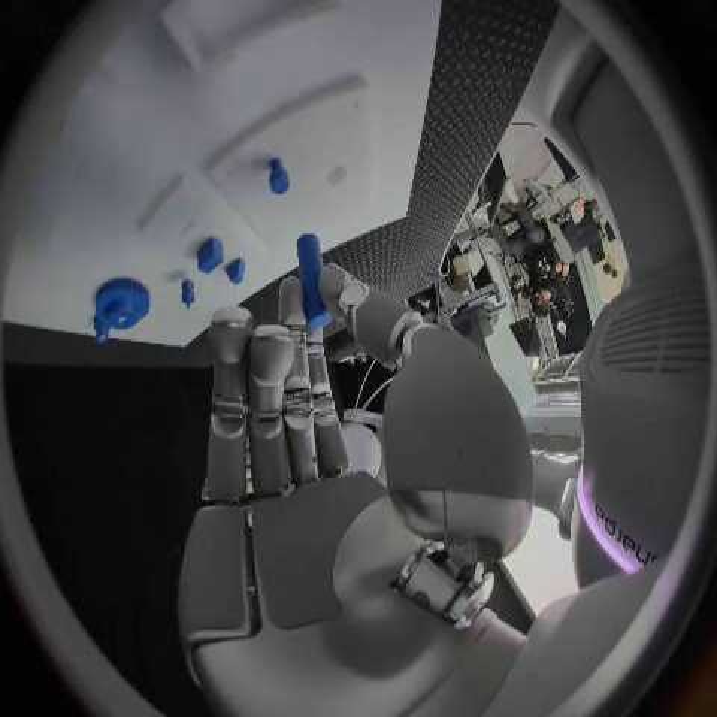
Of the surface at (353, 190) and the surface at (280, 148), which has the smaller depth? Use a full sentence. The surface at (353, 190) and the surface at (280, 148) differ in depth, and the closer of them is the surface at (280, 148).
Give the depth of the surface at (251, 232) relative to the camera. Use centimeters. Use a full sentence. The estimated depth of the surface at (251, 232) from the camera is 15.8 cm.
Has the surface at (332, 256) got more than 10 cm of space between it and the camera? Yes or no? yes
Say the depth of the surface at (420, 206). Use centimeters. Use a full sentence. From the lens, the surface at (420, 206) is about 23.3 cm away.
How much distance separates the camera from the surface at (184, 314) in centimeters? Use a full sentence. The surface at (184, 314) appears at a camera distance of 20.7 cm.
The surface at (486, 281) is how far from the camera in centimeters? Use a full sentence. In camera coordinates, the surface at (486, 281) has a depth of 135.2 cm.
